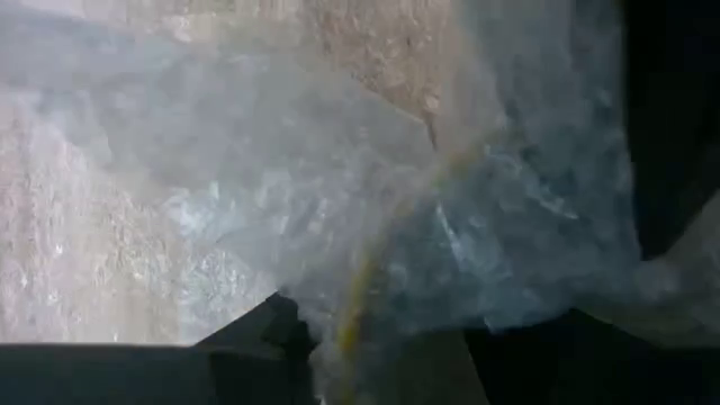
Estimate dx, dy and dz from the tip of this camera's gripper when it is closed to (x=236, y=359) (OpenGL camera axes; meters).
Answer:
(-0.024, 0.002, 0.071)

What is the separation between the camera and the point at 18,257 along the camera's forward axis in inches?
5.83

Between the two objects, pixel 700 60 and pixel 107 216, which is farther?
pixel 107 216

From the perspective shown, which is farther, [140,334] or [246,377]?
[140,334]

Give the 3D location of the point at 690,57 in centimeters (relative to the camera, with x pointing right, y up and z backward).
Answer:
(4.3, 1.9, -4.8)

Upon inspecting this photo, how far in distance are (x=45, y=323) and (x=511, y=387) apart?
7.11 inches

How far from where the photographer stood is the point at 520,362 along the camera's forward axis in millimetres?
70

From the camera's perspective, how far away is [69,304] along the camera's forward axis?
5.94 inches

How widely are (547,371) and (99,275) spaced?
0.164 meters

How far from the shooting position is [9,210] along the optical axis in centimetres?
14.5

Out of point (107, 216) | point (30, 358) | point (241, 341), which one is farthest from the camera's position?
point (107, 216)

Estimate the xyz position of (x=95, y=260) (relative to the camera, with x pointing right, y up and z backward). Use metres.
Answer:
(-0.108, -0.023, -0.147)

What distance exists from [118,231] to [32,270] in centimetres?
4.4

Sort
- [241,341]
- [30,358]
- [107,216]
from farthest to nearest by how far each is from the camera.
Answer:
1. [107,216]
2. [241,341]
3. [30,358]

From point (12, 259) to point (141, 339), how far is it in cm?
6.1

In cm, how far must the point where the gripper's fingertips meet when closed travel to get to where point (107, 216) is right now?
11.4

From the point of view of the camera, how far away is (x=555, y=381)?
0.197 ft

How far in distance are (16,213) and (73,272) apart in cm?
3.2

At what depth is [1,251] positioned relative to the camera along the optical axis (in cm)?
14.8

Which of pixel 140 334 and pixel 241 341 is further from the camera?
pixel 140 334

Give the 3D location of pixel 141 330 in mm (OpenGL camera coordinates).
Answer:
(-91, -52, -150)

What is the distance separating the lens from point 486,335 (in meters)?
0.083

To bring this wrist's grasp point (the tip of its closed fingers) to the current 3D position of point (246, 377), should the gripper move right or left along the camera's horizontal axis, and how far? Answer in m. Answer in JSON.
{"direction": "left", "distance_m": 0.023}

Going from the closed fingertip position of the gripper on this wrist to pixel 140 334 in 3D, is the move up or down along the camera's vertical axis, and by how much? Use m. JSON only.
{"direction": "down", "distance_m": 0.036}

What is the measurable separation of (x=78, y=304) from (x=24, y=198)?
47mm

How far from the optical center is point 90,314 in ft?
0.496

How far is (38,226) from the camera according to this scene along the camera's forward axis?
14.4cm
